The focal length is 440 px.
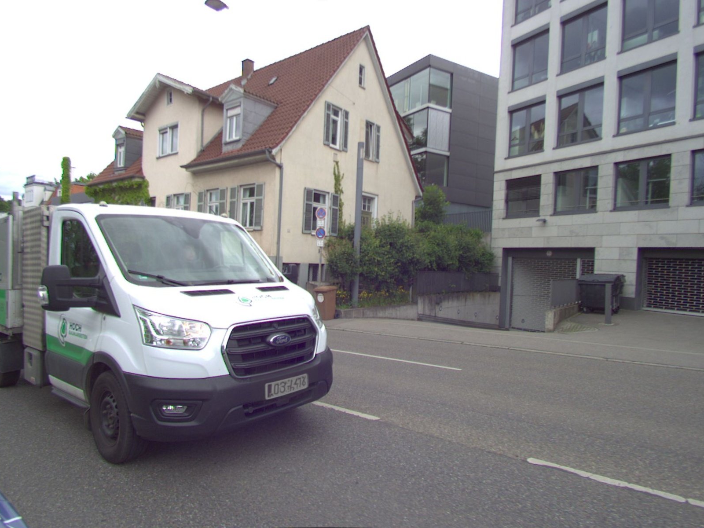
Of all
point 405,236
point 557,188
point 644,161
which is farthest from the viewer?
point 557,188

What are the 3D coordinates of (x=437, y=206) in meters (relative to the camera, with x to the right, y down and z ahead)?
(5.17, -3.41, 27.09)

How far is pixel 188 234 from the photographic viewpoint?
5649 mm

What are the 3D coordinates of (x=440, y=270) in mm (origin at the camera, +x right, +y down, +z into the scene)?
(4142, 298, 20874)

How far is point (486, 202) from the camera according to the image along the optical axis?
120ft

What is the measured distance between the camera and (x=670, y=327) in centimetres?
1418

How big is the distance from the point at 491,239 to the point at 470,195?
11.9 m

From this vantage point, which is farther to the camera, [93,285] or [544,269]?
[544,269]

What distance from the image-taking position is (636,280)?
1839 centimetres

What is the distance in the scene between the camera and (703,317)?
16.1m

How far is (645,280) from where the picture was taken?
18771 millimetres

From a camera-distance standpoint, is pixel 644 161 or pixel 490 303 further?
pixel 490 303

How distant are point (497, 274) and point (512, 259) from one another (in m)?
1.12

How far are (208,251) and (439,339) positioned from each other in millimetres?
6787

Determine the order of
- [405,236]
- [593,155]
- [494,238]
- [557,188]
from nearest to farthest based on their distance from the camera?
[405,236] → [593,155] → [557,188] → [494,238]

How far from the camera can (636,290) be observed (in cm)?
1841

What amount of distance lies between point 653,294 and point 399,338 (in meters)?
13.1

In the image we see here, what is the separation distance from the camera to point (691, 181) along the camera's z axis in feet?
56.1

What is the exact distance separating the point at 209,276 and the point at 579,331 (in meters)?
11.6

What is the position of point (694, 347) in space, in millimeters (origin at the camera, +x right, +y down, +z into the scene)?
(7301, 1742, 9842)

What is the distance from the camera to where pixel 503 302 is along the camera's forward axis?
78.4ft

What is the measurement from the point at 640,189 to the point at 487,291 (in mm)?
8150

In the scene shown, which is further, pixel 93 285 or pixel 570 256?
pixel 570 256
